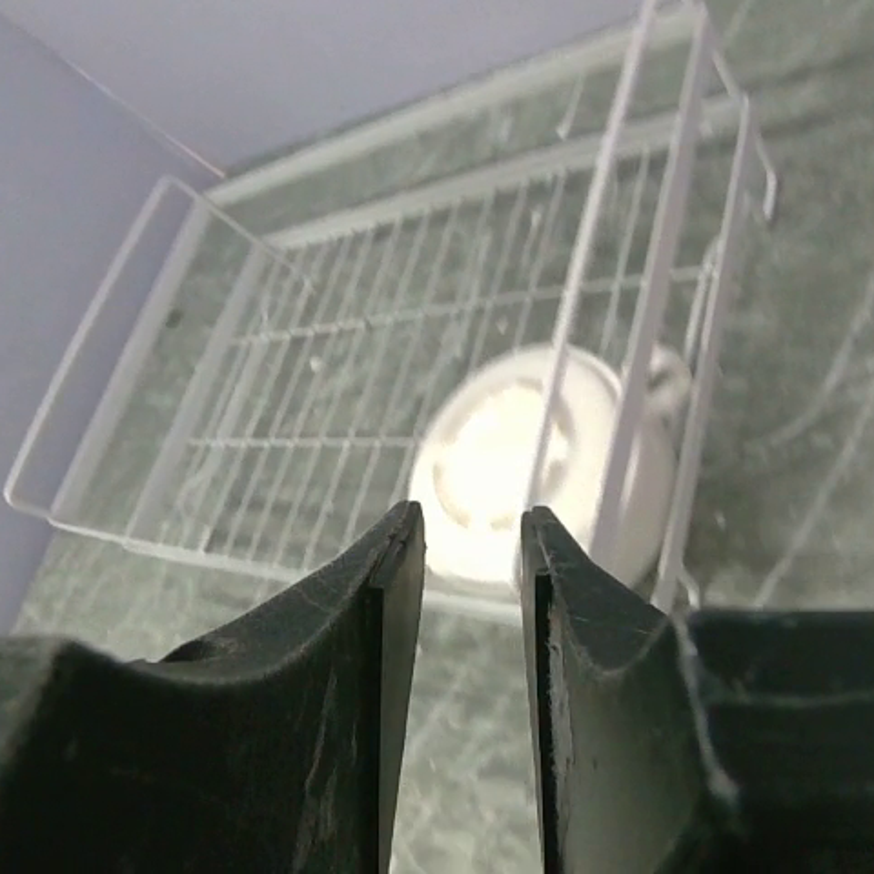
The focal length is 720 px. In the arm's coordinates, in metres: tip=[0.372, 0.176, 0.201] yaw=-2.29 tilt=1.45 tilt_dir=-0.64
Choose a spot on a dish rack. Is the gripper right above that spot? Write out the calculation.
Dish rack: at (512, 213)
Going straight down, the gripper lands at: (765, 677)
Error right in the picture ≈ -0.109 m
Error up in the picture ≈ 0.322 m
Picture right, in the arm's axes = (cos(yaw), sin(yaw)) = (cos(-2.29), sin(-2.29)) = (-0.659, -0.752)
Picture up, in the arm's axes = (-sin(yaw), cos(yaw)) = (0.752, -0.659)
Move = error right × picture right + error up × picture up = -0.109 × (-0.659, -0.752) + 0.322 × (0.752, -0.659) = (0.314, -0.130) m
New position = tip + move = (0.372, 0.176) + (0.314, -0.130) = (0.686, 0.046) m
Distance to move = √(0.314² + (-0.130)²) = 0.340 m
Lined up (within 0.02 m)? 0.340 ≥ 0.02, so no
